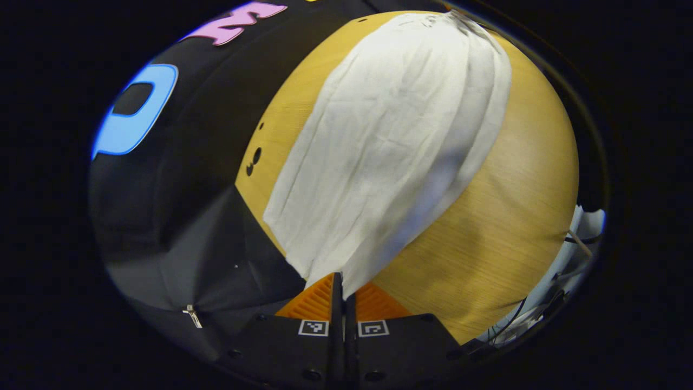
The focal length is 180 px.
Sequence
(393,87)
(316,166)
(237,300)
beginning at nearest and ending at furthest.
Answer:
(393,87)
(316,166)
(237,300)

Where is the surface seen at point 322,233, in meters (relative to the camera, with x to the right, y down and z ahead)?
(-0.030, 0.050, 0.213)

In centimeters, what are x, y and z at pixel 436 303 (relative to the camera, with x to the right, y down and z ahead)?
(8.6, 11.3, 12.0)

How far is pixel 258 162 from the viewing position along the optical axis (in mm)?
413

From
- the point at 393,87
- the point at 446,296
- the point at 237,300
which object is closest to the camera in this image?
the point at 446,296

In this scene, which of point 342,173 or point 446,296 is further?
point 342,173

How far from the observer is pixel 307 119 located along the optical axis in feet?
0.937

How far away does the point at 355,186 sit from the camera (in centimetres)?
19.2

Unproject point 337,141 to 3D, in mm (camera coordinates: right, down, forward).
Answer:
(-12, -90, 227)

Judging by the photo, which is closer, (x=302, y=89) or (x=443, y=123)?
(x=443, y=123)

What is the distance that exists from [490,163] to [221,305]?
661 millimetres

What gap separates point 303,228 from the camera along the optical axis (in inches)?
9.44

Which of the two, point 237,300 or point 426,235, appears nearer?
point 426,235

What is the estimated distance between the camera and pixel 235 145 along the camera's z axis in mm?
484

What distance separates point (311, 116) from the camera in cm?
28.0

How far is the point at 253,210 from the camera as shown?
1.240ft

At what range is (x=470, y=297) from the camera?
0.101 metres

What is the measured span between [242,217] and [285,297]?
1.113 feet

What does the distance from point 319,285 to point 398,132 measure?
176 mm

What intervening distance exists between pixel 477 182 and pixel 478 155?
27 millimetres

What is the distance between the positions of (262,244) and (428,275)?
1.774 ft

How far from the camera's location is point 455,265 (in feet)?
0.394

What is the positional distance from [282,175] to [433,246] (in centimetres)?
27.2
